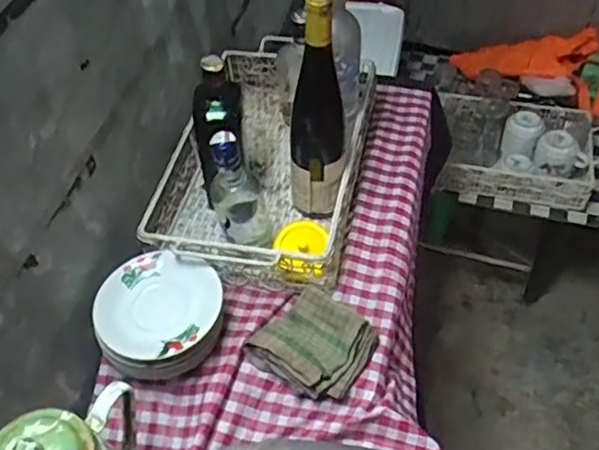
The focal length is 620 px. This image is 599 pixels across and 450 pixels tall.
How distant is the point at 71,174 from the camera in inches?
26.84

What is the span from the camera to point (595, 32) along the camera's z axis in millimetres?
1596

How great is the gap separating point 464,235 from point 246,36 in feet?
2.814

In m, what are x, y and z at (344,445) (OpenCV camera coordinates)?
(0.051, 0.248, 0.697)

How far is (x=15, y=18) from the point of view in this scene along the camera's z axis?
0.558 metres

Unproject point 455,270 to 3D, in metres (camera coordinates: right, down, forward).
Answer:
(0.435, 0.128, 1.726)

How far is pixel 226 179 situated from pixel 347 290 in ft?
0.688

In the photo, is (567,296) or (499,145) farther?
(567,296)

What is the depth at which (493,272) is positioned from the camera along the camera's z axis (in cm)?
170.7

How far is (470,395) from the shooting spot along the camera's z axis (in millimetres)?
1513

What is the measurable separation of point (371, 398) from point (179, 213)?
0.394 m

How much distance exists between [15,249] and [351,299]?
39.7 centimetres

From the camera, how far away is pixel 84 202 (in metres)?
0.717

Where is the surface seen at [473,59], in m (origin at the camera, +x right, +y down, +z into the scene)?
(0.438, -0.416, 1.561)

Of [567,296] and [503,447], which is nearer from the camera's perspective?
[503,447]

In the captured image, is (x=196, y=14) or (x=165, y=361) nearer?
(x=165, y=361)

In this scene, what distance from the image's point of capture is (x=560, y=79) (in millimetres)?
1437

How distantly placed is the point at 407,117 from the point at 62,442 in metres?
0.706

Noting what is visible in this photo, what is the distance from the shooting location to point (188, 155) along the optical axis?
0.937 metres

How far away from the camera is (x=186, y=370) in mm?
738

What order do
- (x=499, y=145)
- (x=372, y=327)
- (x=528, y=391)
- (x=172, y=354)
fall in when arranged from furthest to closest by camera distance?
(x=528, y=391)
(x=499, y=145)
(x=372, y=327)
(x=172, y=354)

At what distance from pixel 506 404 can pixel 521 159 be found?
618mm

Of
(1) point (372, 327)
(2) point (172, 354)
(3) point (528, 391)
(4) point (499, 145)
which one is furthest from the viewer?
(3) point (528, 391)
